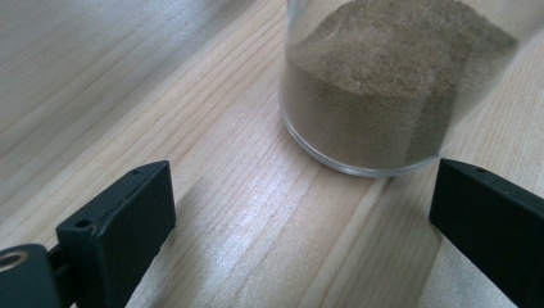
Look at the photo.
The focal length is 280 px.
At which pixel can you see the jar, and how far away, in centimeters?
(390, 82), 9.1 centimeters
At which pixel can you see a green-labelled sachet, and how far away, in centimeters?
not visible
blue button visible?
no
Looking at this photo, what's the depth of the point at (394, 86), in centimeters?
9.2 centimeters
